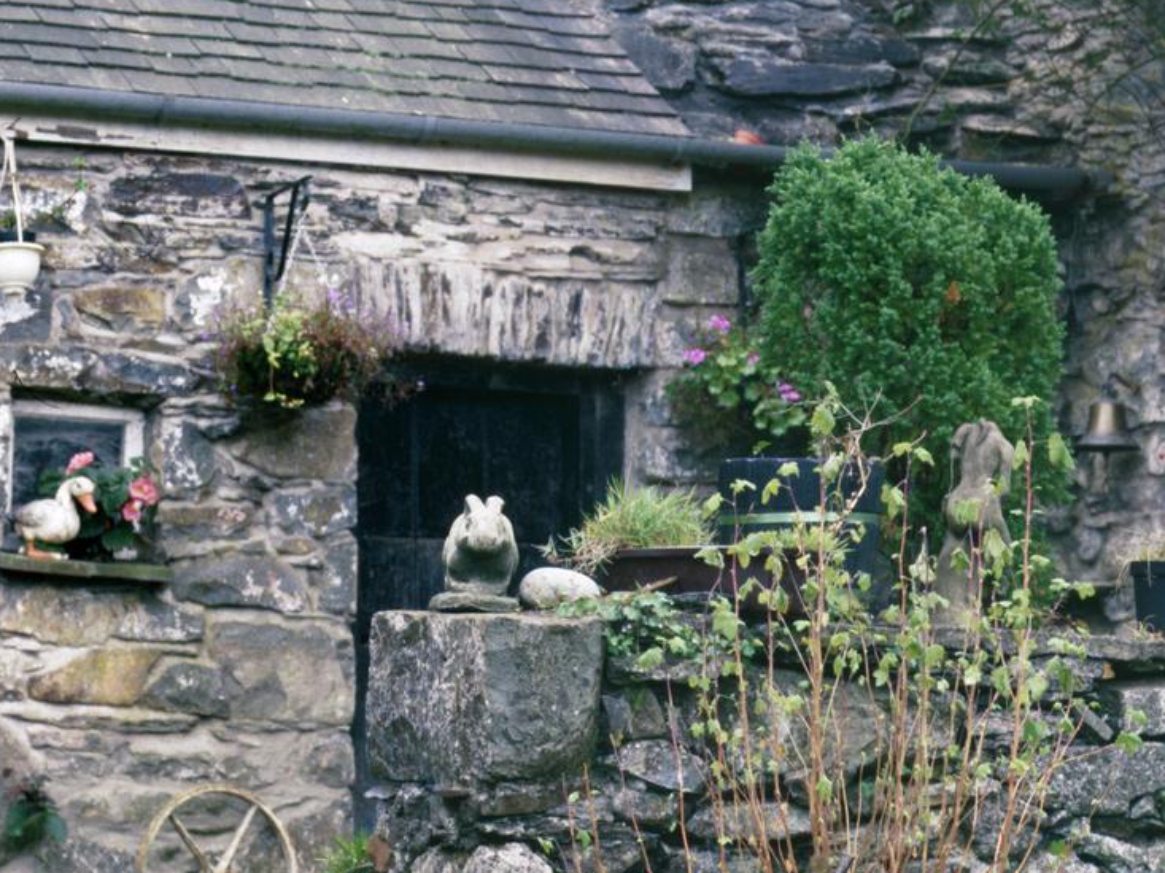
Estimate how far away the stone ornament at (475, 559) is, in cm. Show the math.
Opposite edges: (473, 493), (473, 612)
Actual size ≈ 36.8 cm
Size in the image = 612 - 493 = 119 px
Focal length ≈ 3350 px
Distance from the camera = focal length · actual size / size in the image = 3350 · 36.8 / 119 = 1036.0 cm
